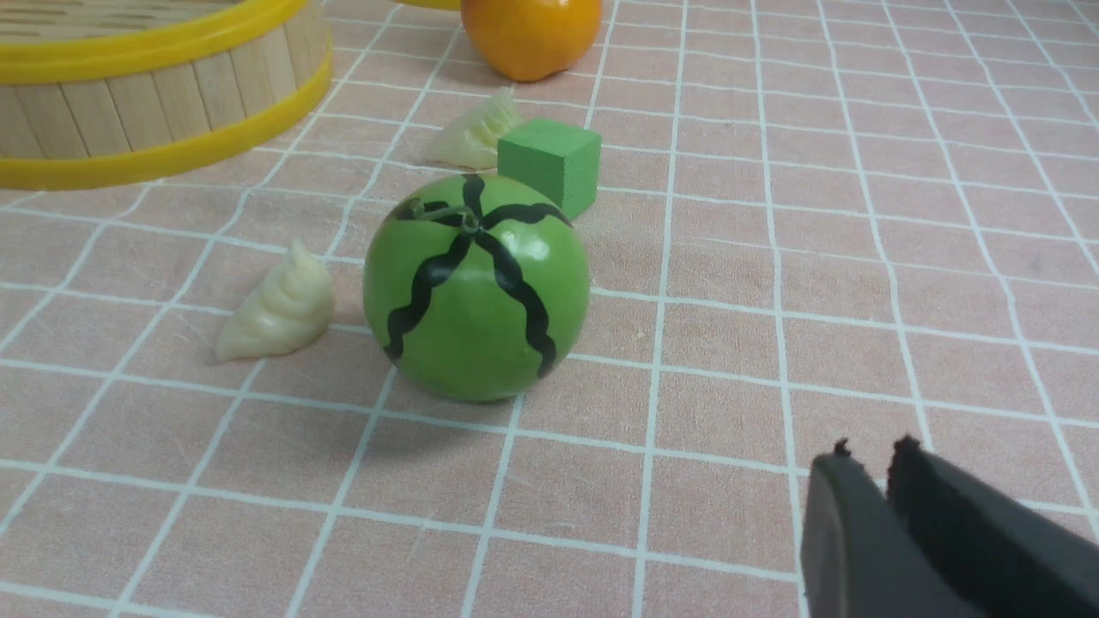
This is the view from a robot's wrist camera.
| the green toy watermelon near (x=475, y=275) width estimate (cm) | 7.1 |
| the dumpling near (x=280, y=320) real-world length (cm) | 4.4 |
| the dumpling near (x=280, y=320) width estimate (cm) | 2.8 |
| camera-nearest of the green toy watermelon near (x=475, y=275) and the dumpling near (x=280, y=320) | green toy watermelon |
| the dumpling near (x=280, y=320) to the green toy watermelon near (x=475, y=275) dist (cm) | 9.7 |
